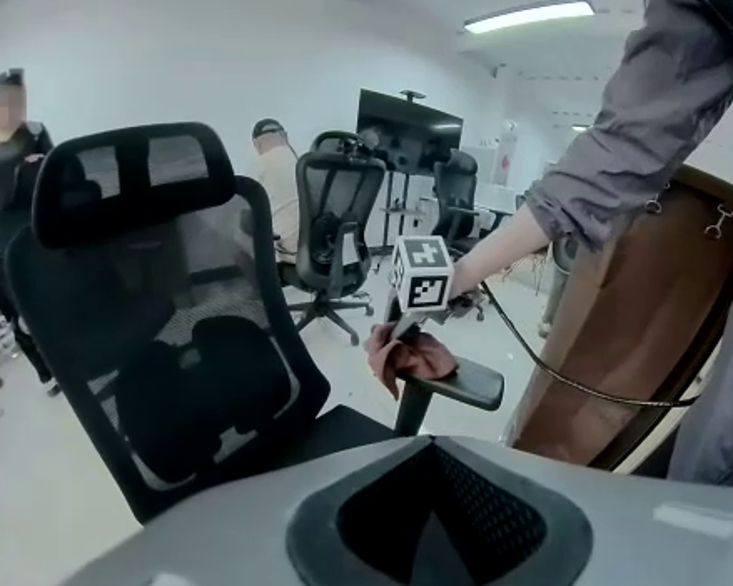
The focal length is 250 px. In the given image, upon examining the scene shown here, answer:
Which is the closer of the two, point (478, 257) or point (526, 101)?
point (478, 257)

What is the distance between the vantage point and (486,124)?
295.3cm

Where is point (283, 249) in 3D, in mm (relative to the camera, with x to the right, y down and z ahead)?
(-466, -241, 1426)

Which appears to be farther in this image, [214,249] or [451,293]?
[214,249]

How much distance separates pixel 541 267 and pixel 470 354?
6.976 feet

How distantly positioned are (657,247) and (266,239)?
0.78 meters

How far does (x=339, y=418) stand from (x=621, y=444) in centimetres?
72.0

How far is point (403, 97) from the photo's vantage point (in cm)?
230.4

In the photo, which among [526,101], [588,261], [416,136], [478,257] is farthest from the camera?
[526,101]

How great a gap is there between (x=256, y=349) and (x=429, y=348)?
345mm

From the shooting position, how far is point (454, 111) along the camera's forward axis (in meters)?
2.70

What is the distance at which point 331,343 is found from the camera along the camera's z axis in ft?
5.12

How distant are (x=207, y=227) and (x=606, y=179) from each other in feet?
2.11

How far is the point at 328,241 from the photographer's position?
129.4 centimetres

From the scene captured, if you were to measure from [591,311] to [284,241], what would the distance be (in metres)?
1.40

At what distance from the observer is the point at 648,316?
296mm

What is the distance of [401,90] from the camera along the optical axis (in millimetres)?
2245

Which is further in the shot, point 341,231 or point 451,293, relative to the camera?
point 341,231

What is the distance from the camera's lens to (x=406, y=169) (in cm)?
254.2

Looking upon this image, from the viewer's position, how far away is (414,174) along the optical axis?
2615 mm

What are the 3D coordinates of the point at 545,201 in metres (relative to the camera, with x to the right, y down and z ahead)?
(0.222, -0.126, 0.263)

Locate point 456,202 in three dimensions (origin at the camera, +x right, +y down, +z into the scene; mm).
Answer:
(716, -765, 1944)

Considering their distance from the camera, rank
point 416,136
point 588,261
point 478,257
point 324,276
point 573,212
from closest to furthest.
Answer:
point 573,212, point 478,257, point 588,261, point 324,276, point 416,136
